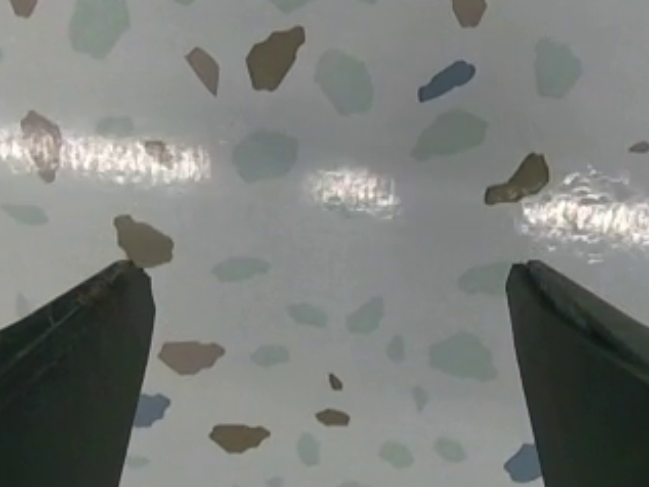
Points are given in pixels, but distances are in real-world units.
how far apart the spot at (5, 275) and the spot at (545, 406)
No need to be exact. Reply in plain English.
The distance is about 183 millimeters.

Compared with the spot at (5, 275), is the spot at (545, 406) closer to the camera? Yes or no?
Yes.

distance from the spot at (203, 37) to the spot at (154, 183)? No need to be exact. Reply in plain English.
Roughly 45 millimeters.

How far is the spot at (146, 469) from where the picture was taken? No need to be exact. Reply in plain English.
I'd say 269 millimeters.

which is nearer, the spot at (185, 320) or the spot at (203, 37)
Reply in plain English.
The spot at (203, 37) is nearer.

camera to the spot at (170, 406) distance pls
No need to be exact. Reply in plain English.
Depth: 259 millimeters.

